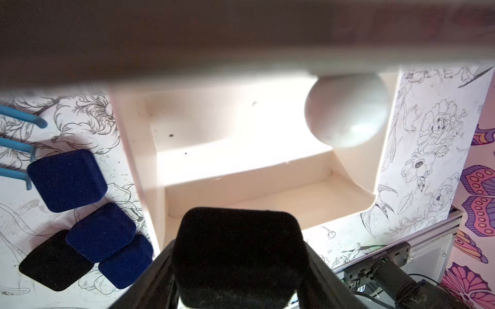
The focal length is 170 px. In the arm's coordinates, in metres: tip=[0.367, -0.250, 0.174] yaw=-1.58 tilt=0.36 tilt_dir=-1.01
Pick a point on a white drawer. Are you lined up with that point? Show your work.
White drawer: pixel (241, 171)
Where the gripper would land: (211, 174)
Offset right in the image ≈ 0.033 m
Offset up in the image ≈ 0.002 m
Image right, in the arm's axes = (cos(yaw), sin(yaw)) = (cos(-1.58), sin(-1.58)) = (-0.009, -1.000)
Image up, in the arm's axes = (-sin(yaw), cos(yaw)) = (1.000, -0.009)
Move = offset right * image right + offset up * image up = 0.033 * (-0.009, -1.000) + 0.002 * (1.000, -0.009) = (0.002, -0.033) m
Target = tip + move = (0.367, -0.250) + (0.002, -0.033) = (0.369, -0.283) m
Length of the move = sqrt(0.002^2 + (-0.033)^2) = 0.033 m
Lined up (within 0.02 m)? 0.033 >= 0.02, so no
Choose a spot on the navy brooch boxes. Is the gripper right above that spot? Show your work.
Navy brooch boxes: pixel (66, 180)
Where the gripper would land: (211, 174)
Offset right in the image ≈ -0.150 m
Offset up in the image ≈ -0.005 m
Image right, in the arm's axes = (cos(yaw), sin(yaw)) = (cos(-1.58), sin(-1.58)) = (-0.009, -1.000)
Image up, in the arm's axes = (-sin(yaw), cos(yaw)) = (1.000, -0.009)
Move = offset right * image right + offset up * image up = -0.150 * (-0.009, -1.000) + (-0.005) * (1.000, -0.009) = (-0.004, 0.150) m
Target = tip + move = (0.367, -0.250) + (-0.004, 0.150) = (0.363, -0.100) m
Length of the move = sqrt((-0.004)^2 + 0.150^2) = 0.150 m
Lined up (within 0.02 m)? 0.150 >= 0.02, so no
